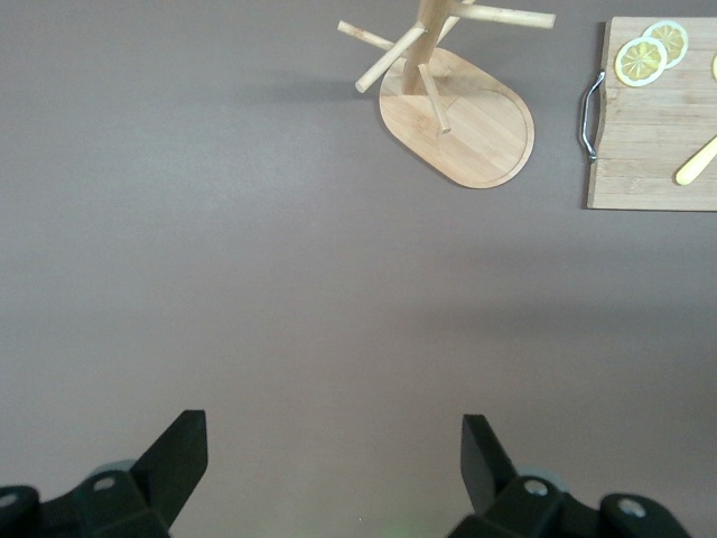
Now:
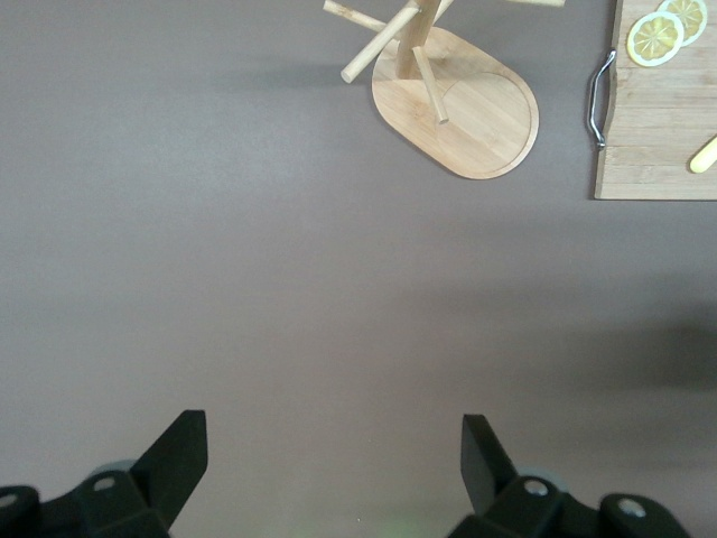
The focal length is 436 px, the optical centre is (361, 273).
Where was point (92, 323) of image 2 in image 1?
[108, 321]
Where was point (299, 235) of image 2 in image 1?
[308, 239]
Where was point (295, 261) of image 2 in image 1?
[303, 264]
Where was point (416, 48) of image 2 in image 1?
[421, 65]
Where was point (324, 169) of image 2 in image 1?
[333, 177]
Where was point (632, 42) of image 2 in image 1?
[619, 64]
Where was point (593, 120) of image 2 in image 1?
[584, 135]
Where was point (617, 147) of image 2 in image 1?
[608, 160]
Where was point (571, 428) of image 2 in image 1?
[567, 430]
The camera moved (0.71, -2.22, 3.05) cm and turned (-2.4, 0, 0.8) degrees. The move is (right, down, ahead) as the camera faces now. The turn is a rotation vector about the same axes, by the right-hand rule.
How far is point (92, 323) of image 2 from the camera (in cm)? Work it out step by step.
Match in image 1: (108, 321)
Lens distortion: small
With the camera's turn undone = (108, 321) rotated by (2.4, 0, -0.8) degrees = (110, 306)
Shift in x = 110 - 92 = 18 px
Pixels from centre = 110 - 361 = -251 px
Depth = (focal length * move right - pixels from centre * move ahead) / shift = (436 * 0.71 - (-251) * 3.05) / 18 = (309.56 - (-765.55)) / 18 = 1075.11 / 18 = 59.7 cm
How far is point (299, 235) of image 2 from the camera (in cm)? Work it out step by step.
Match in image 1: (308, 239)
Lens distortion: small
With the camera's turn undone = (308, 239) rotated by (2.4, 0, -0.8) degrees = (307, 221)
Shift in y = 221 - 235 = -14 px
Pixels from centre = 221 - 273 = -52 px
Depth = (focal length * move down - pixels from centre * move ahead) / shift = (436 * (-2.22) - (-52) * 3.05) / (-14) = (-967.92 - (-158.6)) / (-14) = -809.32 / (-14) = 57.8 cm
